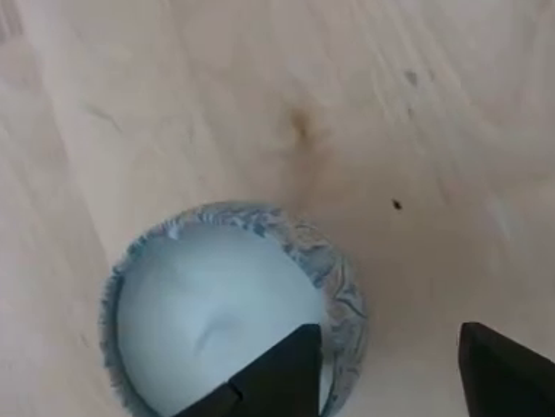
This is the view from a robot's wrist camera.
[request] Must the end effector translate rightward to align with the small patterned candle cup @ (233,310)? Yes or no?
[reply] No
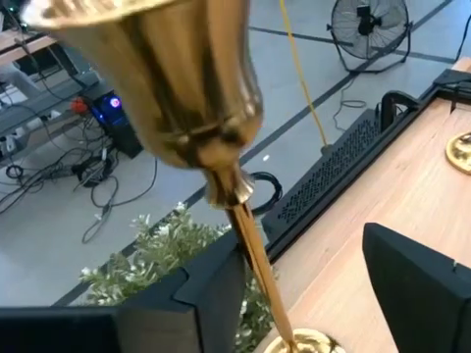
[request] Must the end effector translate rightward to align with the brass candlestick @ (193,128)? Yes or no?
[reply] No
